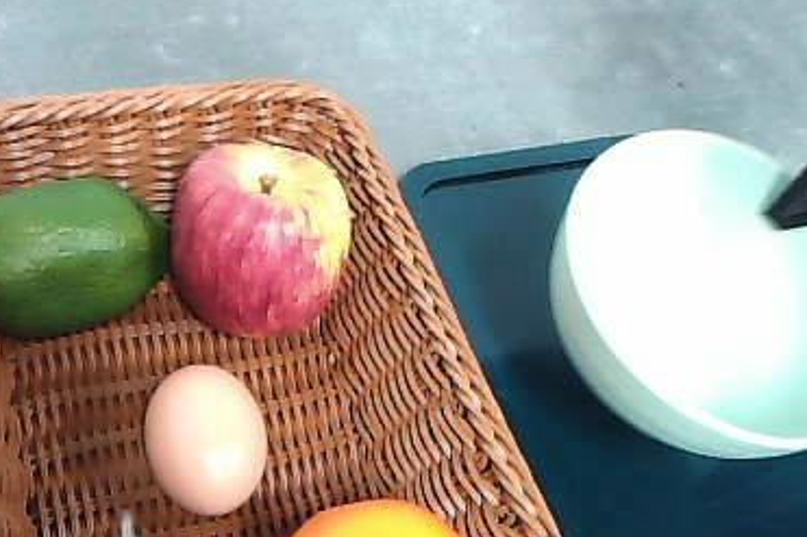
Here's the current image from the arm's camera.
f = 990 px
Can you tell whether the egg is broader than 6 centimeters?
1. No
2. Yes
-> 1
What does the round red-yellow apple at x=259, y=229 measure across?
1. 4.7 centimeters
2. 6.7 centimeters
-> 2
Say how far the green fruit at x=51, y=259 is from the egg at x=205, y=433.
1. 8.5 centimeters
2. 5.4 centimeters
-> 1
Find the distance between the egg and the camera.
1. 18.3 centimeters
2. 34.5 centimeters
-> 2
